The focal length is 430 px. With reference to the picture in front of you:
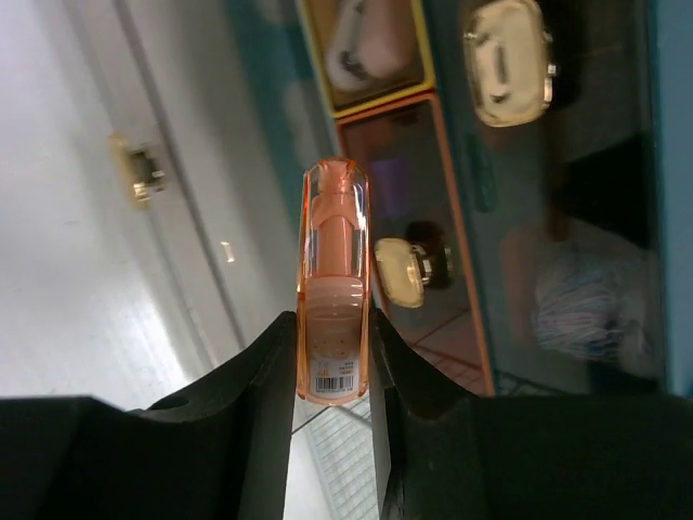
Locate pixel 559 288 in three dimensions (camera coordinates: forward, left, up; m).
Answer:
(0.169, -0.084, -0.010)

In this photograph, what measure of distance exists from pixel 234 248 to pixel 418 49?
0.574 ft

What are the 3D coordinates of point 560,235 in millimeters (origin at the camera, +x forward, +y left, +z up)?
(160, -79, 10)

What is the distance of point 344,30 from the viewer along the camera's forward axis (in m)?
0.20

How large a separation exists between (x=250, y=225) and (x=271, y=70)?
10.8 cm

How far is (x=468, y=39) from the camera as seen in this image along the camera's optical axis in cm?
14.2

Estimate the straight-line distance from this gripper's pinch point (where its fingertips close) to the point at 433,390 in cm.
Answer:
7.4

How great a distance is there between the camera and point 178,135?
260 millimetres

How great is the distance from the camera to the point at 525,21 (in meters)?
0.13

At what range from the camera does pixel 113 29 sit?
23.5cm

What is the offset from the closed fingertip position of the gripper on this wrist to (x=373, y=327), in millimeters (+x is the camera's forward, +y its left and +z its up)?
(-28, -12, 1)

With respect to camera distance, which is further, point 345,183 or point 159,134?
point 159,134

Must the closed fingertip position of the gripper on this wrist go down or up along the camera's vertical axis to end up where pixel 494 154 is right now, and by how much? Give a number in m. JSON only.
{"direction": "up", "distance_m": 0.062}

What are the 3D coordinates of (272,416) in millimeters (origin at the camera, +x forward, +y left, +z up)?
(91, 16, -33)

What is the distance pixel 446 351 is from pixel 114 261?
19.5 cm

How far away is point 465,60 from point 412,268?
9.6cm

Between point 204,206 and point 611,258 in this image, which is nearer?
point 611,258

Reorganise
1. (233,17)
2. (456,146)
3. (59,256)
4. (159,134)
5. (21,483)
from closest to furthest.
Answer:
(21,483)
(456,146)
(59,256)
(159,134)
(233,17)

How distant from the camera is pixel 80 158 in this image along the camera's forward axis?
0.23 meters

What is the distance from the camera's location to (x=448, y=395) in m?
0.07

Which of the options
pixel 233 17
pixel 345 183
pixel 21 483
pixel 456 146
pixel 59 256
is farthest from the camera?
pixel 233 17

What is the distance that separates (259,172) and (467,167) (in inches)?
6.45

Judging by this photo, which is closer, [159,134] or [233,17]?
[159,134]

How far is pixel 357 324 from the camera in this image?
13.4 centimetres

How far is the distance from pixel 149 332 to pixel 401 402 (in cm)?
22.9

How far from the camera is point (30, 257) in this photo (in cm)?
21.9

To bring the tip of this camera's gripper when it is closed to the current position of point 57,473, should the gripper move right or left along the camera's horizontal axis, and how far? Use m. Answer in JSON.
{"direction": "left", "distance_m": 0.016}
